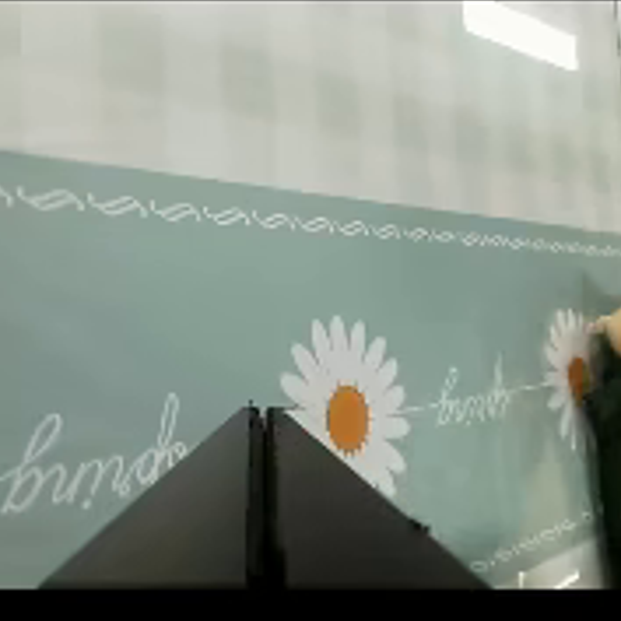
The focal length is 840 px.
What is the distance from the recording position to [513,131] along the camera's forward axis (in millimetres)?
695

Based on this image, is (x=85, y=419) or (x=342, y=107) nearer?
(x=85, y=419)

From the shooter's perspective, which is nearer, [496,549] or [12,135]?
[12,135]

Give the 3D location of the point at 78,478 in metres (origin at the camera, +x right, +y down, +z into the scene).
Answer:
(-0.099, 0.072, 0.358)

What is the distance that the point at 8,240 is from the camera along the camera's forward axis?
0.345 metres

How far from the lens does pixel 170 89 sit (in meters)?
0.420

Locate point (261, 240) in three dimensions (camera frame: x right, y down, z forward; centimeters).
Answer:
(-2.7, -3.8, 46.0)

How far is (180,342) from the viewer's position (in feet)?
1.340

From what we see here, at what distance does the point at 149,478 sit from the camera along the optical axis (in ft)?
1.265

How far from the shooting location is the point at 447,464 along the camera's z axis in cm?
57.2

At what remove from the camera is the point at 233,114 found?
45.3 cm

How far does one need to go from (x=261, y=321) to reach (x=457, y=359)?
0.196 m

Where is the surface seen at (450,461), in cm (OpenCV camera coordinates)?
(9.5, 10.2, 57.5)

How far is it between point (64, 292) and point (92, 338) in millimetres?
24

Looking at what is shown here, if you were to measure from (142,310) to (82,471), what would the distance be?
0.080m

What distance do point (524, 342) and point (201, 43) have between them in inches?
14.38

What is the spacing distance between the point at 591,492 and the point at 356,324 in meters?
0.341

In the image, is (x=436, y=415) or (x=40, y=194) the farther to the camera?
(x=436, y=415)

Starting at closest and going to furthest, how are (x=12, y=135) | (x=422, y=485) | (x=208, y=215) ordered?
(x=12, y=135), (x=208, y=215), (x=422, y=485)

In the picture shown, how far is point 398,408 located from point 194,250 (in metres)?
0.185

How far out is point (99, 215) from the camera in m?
0.381

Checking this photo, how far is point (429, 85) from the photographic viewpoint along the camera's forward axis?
603 mm

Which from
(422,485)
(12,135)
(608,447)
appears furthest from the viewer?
(608,447)
